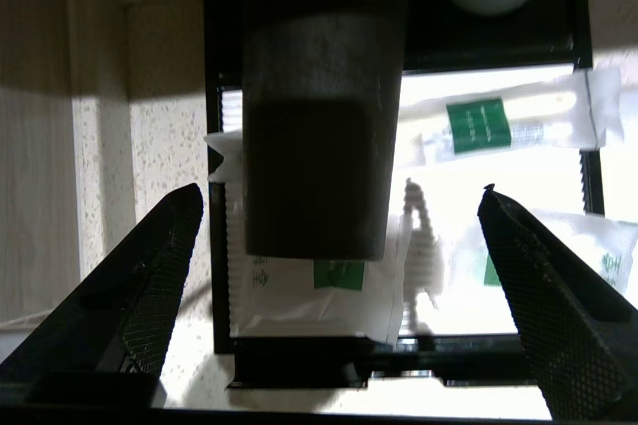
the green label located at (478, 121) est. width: 3.0 centimetres
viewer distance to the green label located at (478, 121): 20.9 centimetres
